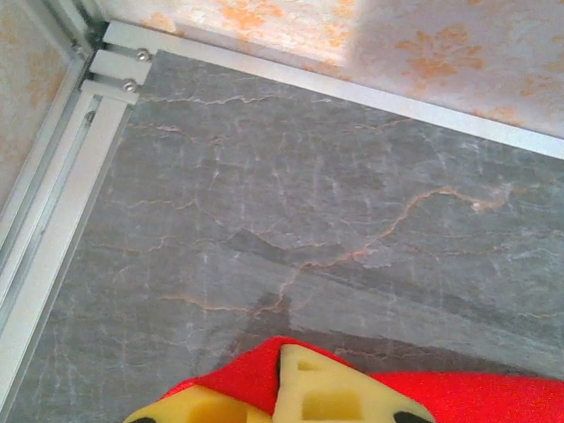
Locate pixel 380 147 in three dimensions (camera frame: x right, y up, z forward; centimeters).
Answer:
(7.4, 4.8, 29.6)

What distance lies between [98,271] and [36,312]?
0.162 feet

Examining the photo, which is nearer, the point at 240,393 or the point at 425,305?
the point at 240,393

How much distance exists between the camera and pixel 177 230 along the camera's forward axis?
10.83 inches

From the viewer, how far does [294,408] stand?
0.06m

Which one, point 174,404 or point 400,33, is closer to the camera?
point 174,404

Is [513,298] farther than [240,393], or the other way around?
[513,298]

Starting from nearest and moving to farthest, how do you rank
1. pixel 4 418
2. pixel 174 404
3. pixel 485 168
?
pixel 174 404, pixel 4 418, pixel 485 168

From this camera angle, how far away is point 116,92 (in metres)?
0.31

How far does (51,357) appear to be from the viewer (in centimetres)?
25.1

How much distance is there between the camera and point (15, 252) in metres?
0.28

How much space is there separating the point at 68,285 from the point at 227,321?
0.11m

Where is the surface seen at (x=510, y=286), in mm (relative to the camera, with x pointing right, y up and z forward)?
(158, -52, 273)

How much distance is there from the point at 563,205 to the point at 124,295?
32.0 centimetres

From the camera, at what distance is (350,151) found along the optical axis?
0.966 ft

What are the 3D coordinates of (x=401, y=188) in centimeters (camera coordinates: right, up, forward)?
(8.7, 1.7, 28.9)

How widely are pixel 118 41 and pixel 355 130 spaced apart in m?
0.21

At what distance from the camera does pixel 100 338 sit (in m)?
0.26

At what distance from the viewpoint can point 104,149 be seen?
0.29 metres

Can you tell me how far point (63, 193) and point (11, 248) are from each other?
0.181 ft

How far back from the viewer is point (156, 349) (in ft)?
0.83

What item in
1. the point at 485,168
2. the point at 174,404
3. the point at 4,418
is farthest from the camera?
the point at 485,168

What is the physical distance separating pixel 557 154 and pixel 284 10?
8.96 inches
